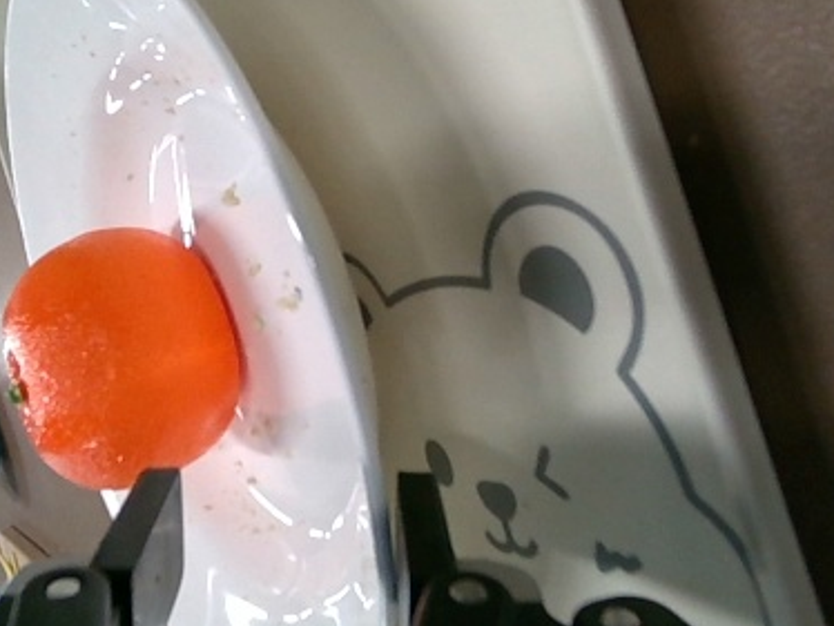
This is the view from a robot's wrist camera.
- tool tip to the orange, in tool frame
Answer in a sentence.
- In the tool frame, the orange is offset from the fingertips by 4.7 cm left, 1.9 cm up and 6.1 cm forward.
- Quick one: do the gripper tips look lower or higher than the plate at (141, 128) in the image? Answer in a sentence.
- In the image, the gripper tips appear lower than the plate at (141, 128).
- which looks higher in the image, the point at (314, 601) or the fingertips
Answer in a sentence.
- In the image, the fingertips appear higher than the point at (314, 601).
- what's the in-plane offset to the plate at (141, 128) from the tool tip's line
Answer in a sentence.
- Centering the claw on the plate at (141, 128) means moving it 4.8 cm left and 7.3 cm up.
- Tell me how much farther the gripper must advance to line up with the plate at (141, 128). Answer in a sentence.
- In the gripper's forward direction, the gap from the tips to the plate at (141, 128) measures 9.5 cm.
